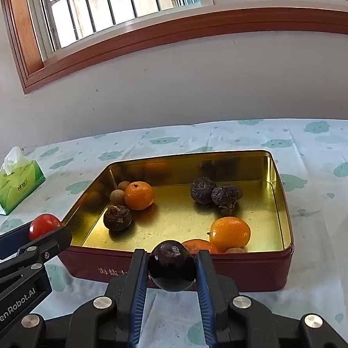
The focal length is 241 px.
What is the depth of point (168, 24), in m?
0.545
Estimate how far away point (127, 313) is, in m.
0.074
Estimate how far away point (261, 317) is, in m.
0.068
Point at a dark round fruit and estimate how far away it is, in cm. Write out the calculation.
Position in the image: (171, 269)
Edges: (155, 247), (188, 287)
Size in the image = √((188 - 155)² + (287 - 247)²) = 52 px
True size ≈ 2.6 cm
Distance from the camera = focal length × true size / size in the image = 241 × 2.6 / 52 = 12.1 cm
